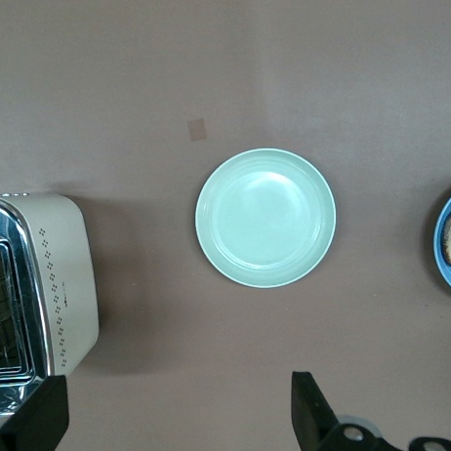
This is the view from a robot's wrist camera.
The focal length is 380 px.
Determine if the end effector, advanced 80 cm along its pointing direction, would still be short of the plate seen at column 265, row 217. No
fingertips to the toaster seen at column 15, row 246, forward component along the approach axis only (cm)? 23.3 cm.
Looking at the image, how far left or right of the fingertips is the plate seen at column 265, row 217 (cm)? It's 9.6 cm right.
How far does the toaster sit to either side of the jaws (cm)? Close to 19.0 cm left.
Give the vertical distance between the gripper's pointing direction and the plate seen at column 265, row 217 in the hand-mounted camera view. Answer in cm. The plate seen at column 265, row 217 is 5.9 cm up.
